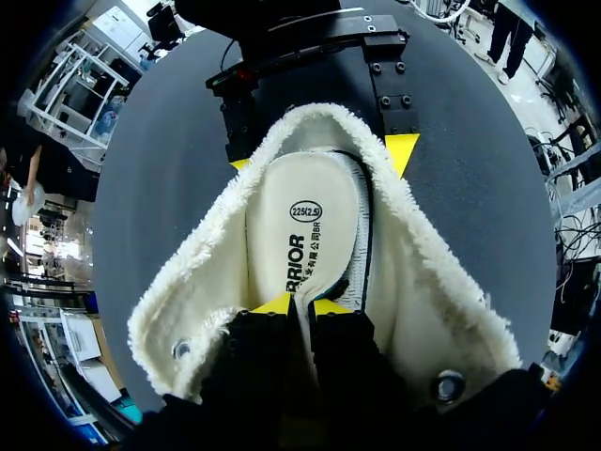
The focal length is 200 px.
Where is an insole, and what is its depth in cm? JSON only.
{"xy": [303, 207], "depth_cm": 9.2}
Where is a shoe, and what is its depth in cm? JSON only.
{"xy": [315, 225], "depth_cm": 9.2}
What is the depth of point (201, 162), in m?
0.159
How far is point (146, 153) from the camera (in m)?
0.193
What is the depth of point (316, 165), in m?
0.091
